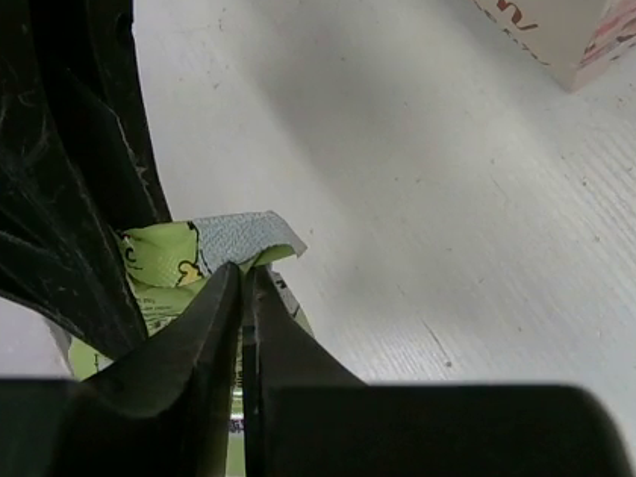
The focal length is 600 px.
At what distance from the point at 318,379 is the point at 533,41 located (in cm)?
18.8

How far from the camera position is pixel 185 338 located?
94 mm

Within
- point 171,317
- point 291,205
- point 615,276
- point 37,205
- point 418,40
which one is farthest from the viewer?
point 291,205

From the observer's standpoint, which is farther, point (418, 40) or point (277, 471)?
point (418, 40)

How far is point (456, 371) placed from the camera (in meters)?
0.28

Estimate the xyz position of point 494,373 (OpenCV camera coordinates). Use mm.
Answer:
(78, 60, 273)

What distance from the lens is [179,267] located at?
0.498 feet

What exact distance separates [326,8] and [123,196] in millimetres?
182

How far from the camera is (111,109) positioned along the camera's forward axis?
0.14m

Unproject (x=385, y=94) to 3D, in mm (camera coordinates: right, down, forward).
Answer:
(32, -69, 285)

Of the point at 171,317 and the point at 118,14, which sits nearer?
the point at 118,14

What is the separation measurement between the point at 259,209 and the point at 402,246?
77 mm

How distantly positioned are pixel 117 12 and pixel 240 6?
0.623 ft

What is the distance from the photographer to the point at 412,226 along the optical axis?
0.28 meters

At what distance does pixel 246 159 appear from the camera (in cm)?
31.2

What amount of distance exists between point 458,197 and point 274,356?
0.20 metres

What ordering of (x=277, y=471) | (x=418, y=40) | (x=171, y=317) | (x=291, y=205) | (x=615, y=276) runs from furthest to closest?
1. (x=291, y=205)
2. (x=418, y=40)
3. (x=615, y=276)
4. (x=171, y=317)
5. (x=277, y=471)

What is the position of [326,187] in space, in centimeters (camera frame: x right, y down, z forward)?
(0.4, -2.6, 29.7)

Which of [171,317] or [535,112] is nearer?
[171,317]

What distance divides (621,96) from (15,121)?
23.4 cm

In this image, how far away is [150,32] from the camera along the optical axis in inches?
13.02

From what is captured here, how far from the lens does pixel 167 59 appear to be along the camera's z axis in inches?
12.87

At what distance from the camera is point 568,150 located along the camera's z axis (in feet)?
0.85
